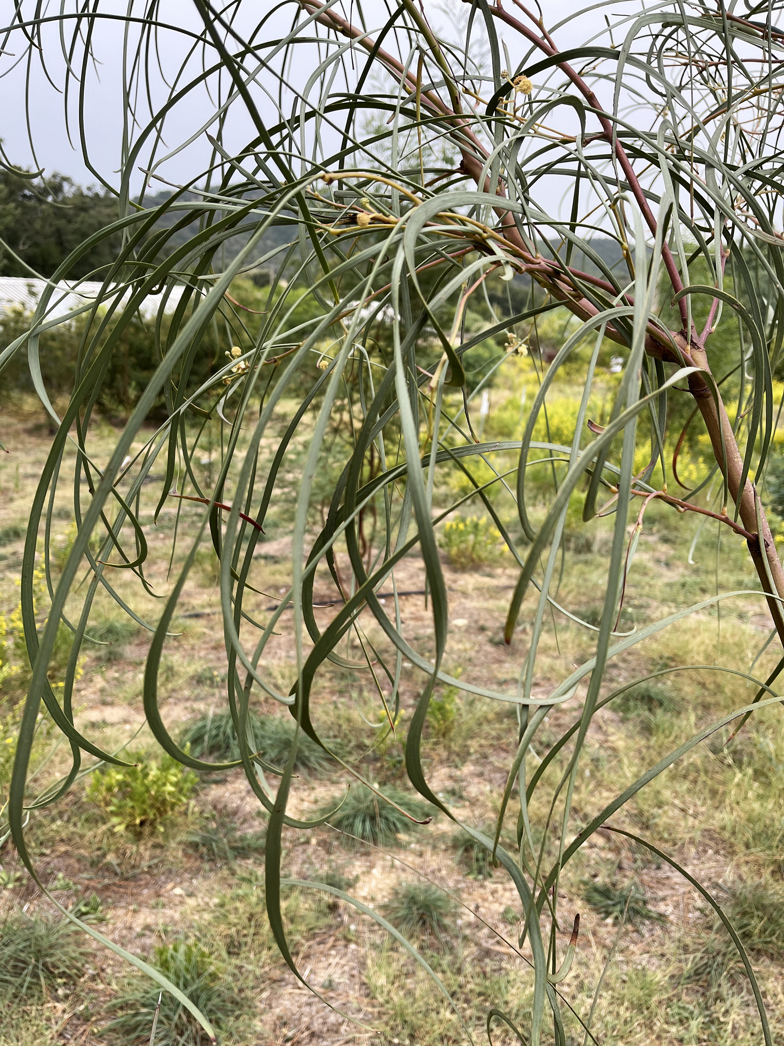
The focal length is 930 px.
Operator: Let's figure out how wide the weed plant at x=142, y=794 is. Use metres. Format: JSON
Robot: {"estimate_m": 0.328}
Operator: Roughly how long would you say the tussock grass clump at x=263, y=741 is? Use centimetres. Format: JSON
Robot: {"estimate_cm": 51.0}
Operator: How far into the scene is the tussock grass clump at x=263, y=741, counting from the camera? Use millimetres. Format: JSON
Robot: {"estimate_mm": 3331}
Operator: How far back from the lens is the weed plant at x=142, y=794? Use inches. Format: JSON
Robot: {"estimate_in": 112.4}
